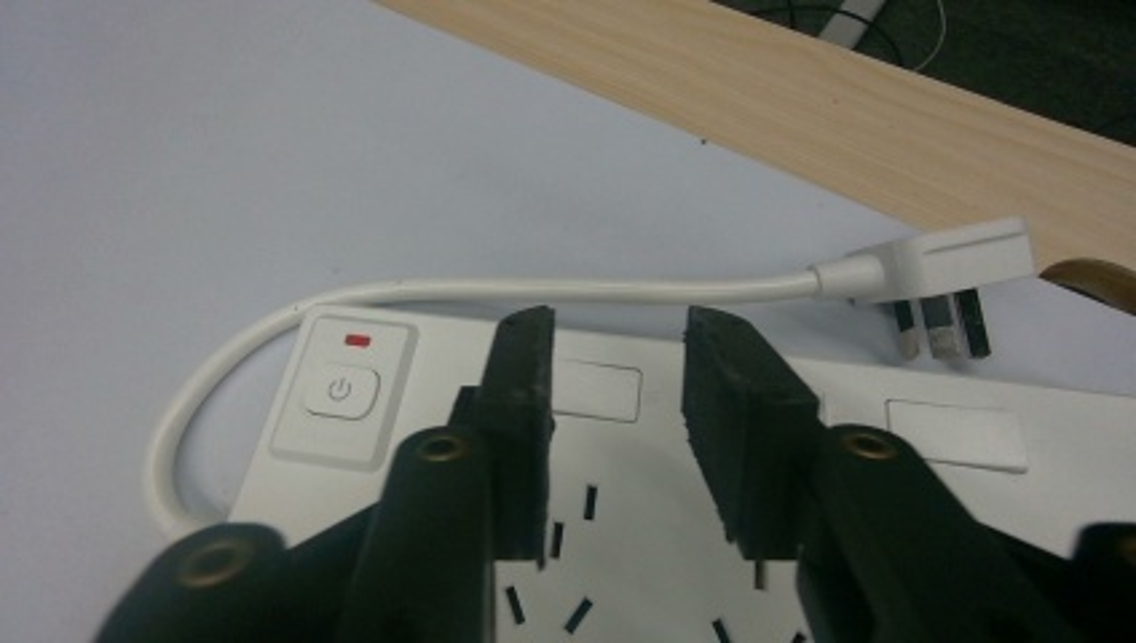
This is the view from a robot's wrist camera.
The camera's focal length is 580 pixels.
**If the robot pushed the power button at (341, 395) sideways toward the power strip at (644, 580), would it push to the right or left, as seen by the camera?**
Right

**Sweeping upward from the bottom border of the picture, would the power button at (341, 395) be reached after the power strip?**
Yes

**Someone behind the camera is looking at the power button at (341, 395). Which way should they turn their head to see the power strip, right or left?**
Right

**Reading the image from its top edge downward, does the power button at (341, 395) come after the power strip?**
No

